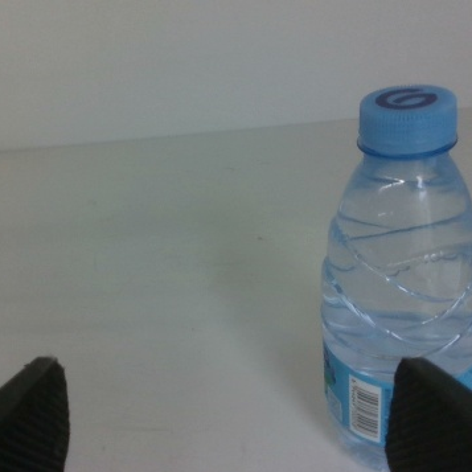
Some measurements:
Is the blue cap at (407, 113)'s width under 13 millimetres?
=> no
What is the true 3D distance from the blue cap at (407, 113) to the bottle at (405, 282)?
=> Roughly 58 millimetres.
